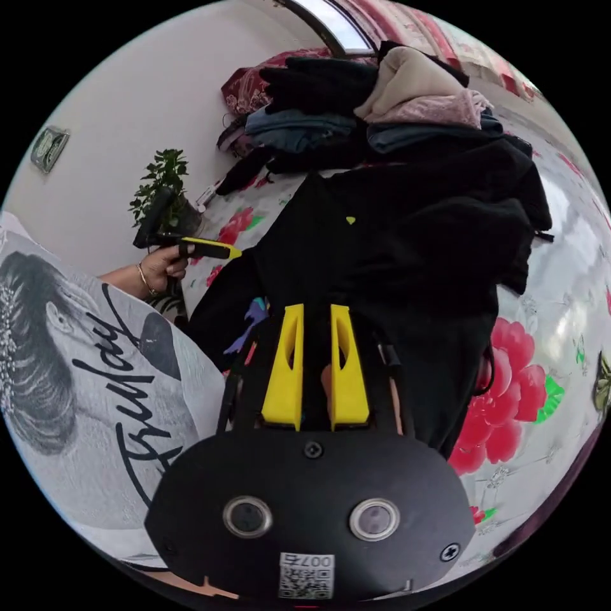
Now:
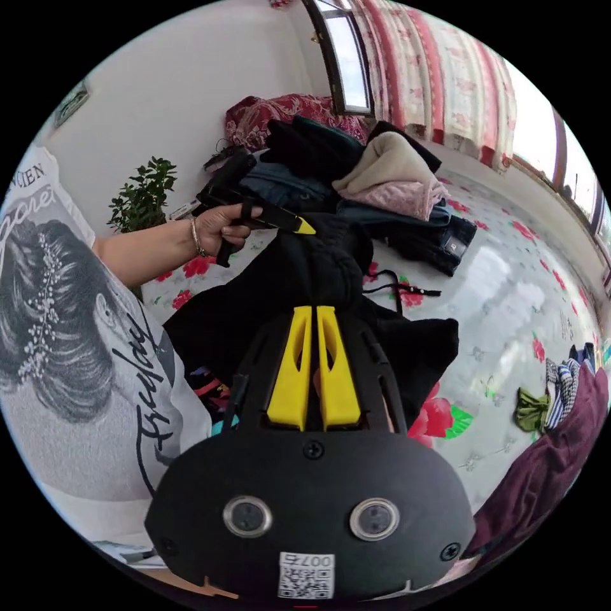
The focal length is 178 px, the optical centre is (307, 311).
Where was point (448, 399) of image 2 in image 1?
[543, 366]
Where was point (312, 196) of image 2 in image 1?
[334, 131]
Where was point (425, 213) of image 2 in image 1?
[475, 120]
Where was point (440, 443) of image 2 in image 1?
[530, 429]
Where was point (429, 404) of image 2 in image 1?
[523, 375]
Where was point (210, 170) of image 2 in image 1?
[223, 147]
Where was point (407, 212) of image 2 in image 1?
[453, 121]
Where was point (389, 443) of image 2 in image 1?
on the gripper
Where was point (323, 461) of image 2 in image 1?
on the gripper
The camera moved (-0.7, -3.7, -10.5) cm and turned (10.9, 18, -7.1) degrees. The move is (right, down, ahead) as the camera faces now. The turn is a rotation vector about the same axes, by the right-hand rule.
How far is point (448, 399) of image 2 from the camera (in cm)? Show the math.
In image 1: (543, 366)
Lens distortion: too large to triangulate
Estimated depth: about 29.8 cm
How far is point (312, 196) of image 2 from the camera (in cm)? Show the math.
In image 1: (334, 131)
Lens distortion: too large to triangulate
Estimated depth: about 64.6 cm
